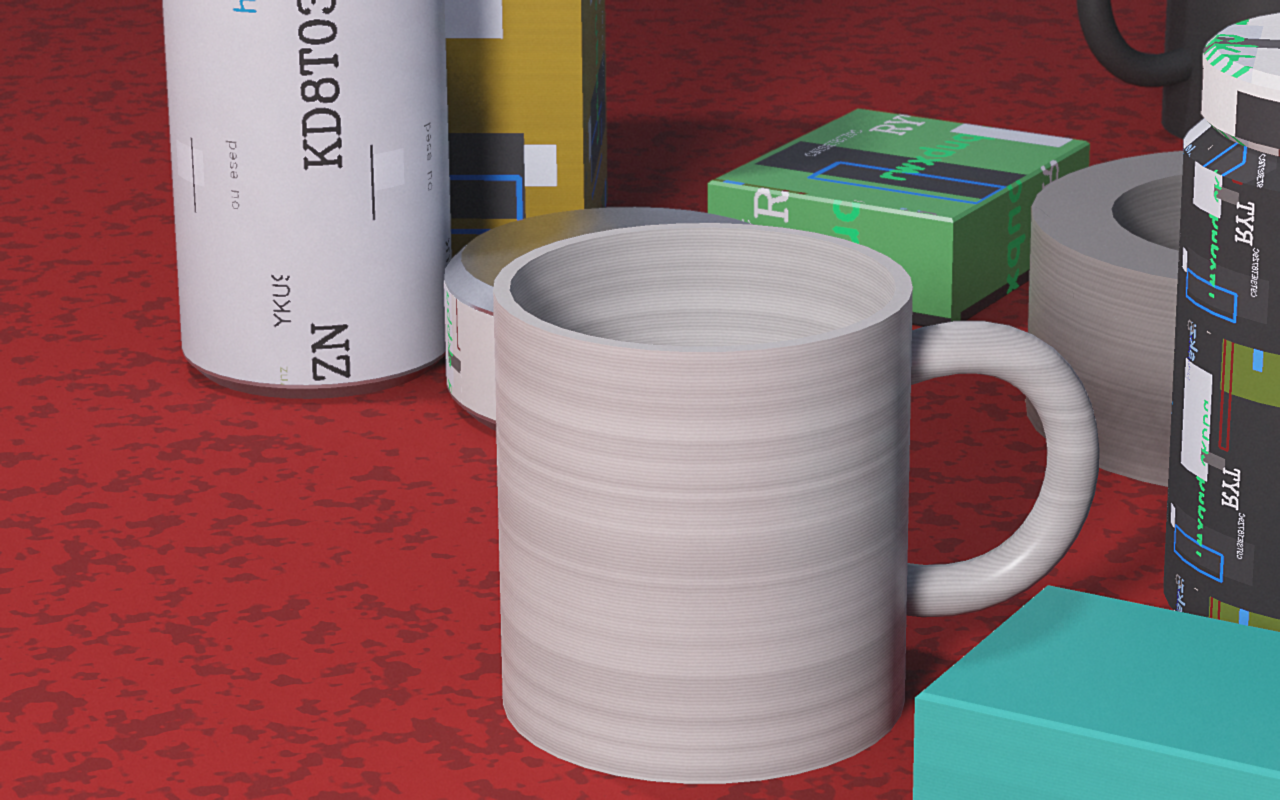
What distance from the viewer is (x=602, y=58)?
3.125 ft

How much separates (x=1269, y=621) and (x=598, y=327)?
140 millimetres

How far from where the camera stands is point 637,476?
0.614m

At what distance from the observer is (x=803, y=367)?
610 mm

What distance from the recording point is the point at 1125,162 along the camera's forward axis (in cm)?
84.0

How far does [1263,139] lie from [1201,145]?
0.067 feet

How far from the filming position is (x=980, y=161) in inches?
35.79

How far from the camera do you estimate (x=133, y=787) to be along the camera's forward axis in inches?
24.92

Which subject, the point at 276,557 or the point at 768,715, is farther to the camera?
the point at 276,557

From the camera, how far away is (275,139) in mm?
803

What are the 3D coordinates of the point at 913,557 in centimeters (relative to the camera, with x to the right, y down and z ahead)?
(5.7, 3.3, 73.3)

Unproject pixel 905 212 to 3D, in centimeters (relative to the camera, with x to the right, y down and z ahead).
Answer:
(6.6, -4.7, 86.7)

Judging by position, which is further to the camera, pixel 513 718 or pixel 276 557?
pixel 276 557

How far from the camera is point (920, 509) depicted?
2.488 ft

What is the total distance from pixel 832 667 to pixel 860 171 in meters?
0.290

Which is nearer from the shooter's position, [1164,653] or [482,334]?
[1164,653]

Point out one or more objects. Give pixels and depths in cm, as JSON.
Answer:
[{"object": "mug", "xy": [735, 495], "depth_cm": 61.4}]

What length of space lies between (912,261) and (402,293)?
0.132 meters
